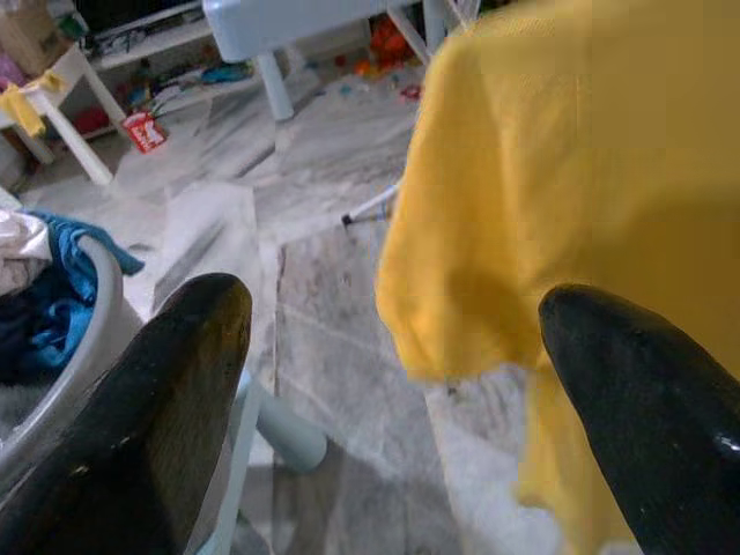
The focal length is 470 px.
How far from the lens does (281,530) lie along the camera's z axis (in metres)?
0.770

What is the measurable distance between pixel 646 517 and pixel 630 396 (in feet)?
0.058

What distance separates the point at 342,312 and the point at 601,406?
0.968m

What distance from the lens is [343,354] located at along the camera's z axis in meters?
0.965

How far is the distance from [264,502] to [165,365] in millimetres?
843

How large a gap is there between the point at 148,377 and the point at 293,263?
3.731ft

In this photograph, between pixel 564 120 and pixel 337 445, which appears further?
pixel 337 445

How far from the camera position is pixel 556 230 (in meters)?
0.122

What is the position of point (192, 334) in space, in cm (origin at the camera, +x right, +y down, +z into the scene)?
(-2.8, 0.9, 7.2)

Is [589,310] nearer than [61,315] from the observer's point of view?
Yes

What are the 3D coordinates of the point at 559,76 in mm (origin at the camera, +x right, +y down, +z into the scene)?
(43, -47, 110)

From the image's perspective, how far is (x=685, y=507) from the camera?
0.062 meters

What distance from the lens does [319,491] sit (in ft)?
2.607

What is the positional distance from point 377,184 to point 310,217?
21.3 centimetres

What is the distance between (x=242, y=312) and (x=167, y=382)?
0.033 m

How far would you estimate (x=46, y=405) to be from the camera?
0.308 metres

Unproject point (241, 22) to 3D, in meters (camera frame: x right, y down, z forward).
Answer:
(-0.102, -0.193, 0.351)

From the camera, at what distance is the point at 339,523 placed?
0.757 metres

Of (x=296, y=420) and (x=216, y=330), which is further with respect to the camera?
(x=296, y=420)

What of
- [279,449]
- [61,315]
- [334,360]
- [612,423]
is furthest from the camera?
[334,360]

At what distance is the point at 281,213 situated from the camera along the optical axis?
1.335 meters

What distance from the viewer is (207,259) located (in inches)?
49.79

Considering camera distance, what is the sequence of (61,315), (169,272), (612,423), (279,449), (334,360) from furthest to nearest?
(169,272) → (334,360) → (279,449) → (61,315) → (612,423)
